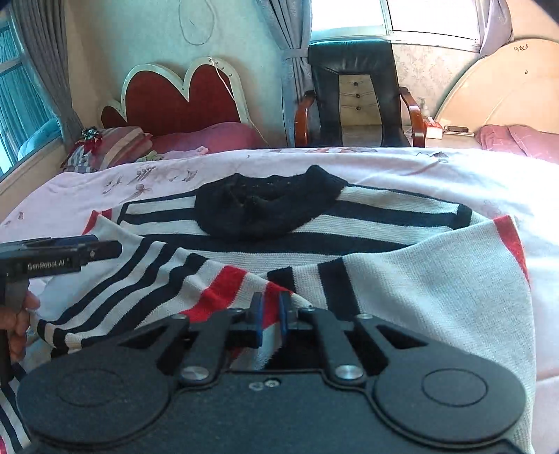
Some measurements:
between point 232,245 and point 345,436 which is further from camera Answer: Point 232,245
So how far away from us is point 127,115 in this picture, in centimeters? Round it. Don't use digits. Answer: One hundred sixty-six centimetres
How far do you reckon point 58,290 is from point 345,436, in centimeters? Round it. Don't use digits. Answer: Thirty-two centimetres
